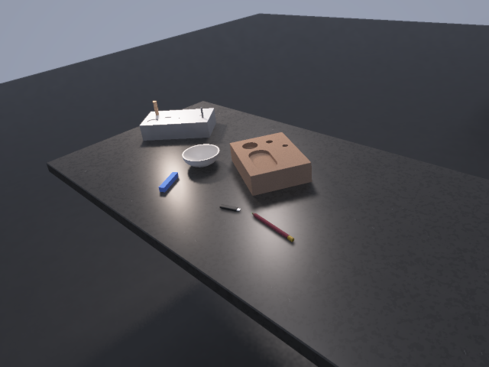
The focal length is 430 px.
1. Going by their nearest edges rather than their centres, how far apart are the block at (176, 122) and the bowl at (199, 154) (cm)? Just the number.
11.5
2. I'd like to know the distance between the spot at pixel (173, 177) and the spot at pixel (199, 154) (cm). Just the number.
12.2
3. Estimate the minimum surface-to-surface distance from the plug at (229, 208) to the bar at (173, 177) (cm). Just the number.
15.8
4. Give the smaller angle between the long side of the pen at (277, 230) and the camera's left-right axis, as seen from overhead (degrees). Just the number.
53
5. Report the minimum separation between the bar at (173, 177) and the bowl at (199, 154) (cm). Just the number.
3.4
